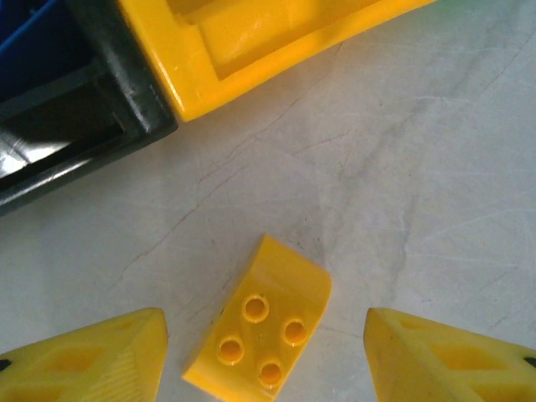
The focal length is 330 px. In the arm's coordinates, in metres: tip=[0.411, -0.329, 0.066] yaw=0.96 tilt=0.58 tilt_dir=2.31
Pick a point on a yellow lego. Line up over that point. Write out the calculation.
Yellow lego: pixel (259, 331)
Going straight down, the gripper lands at: (257, 311)
Offset right in the image ~ 0.001 m
Offset up in the image ~ -0.007 m
Image right, in the arm's axes = (cos(yaw), sin(yaw)) = (cos(0.96), sin(0.96)) = (0.574, 0.819)
Image up, in the arm's axes = (-sin(yaw), cos(yaw)) = (-0.819, 0.574)
Move = offset right * image right + offset up * image up = 0.001 * (0.574, 0.819) + (-0.007) * (-0.819, 0.574) = (0.006, -0.003) m
Goal = tip + move = (0.411, -0.329) + (0.006, -0.003) = (0.417, -0.332) m
Length of the move = sqrt(0.006**2 + (-0.003)**2) = 0.007 m
Already lined up (within 0.02 m)? 0.007 < 0.02, so yes
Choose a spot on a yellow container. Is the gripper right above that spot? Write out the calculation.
Yellow container: pixel (252, 42)
Going straight down, the gripper lands at: (257, 311)
Offset right in the image ~ -0.004 m
Offset up in the image ~ 0.084 m
Image right, in the arm's axes = (cos(yaw), sin(yaw)) = (cos(0.96), sin(0.96)) = (0.574, 0.819)
Image up, in the arm's axes = (-sin(yaw), cos(yaw)) = (-0.819, 0.574)
Move = offset right * image right + offset up * image up = -0.004 * (0.574, 0.819) + 0.084 * (-0.819, 0.574) = (-0.071, 0.045) m
Goal = tip + move = (0.411, -0.329) + (-0.071, 0.045) = (0.340, -0.284) m
Length of the move = sqrt((-0.071)**2 + 0.045**2) = 0.084 m
Lined up (within 0.02 m)? 0.084 >= 0.02, so no
